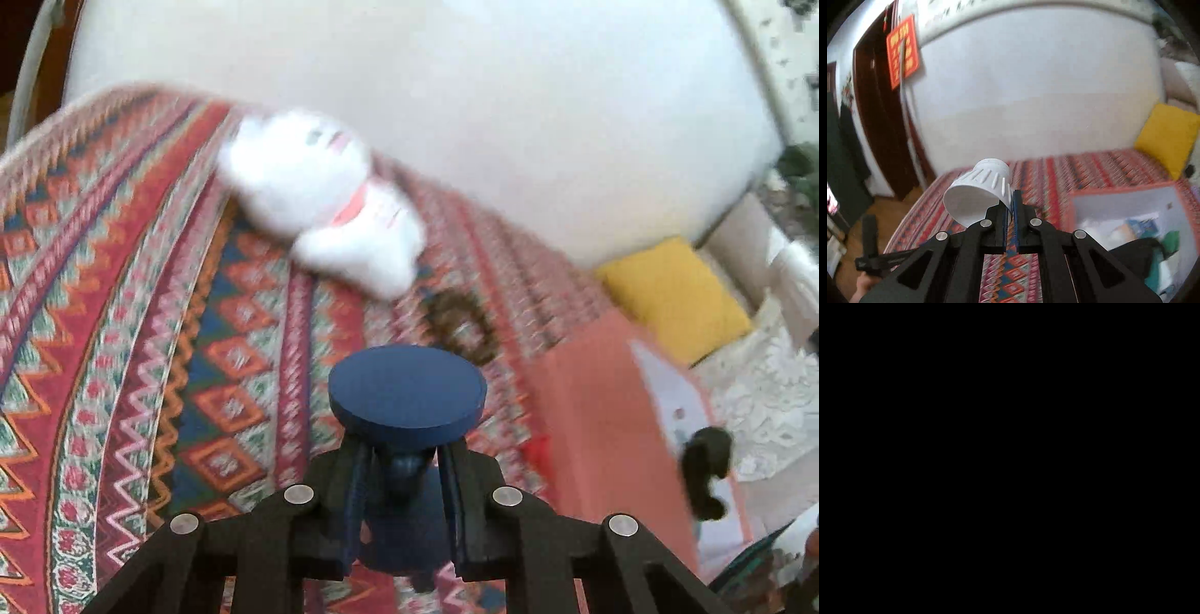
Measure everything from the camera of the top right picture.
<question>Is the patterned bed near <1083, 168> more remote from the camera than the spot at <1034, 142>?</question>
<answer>No.</answer>
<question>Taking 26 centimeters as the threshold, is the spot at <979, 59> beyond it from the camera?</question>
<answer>Yes.</answer>
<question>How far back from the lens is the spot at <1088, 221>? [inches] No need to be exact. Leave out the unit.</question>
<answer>15</answer>
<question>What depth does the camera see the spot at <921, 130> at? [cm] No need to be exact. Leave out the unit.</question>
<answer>79</answer>
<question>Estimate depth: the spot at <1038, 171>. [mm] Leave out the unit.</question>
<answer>666</answer>
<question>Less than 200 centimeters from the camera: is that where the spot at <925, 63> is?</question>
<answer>Yes.</answer>
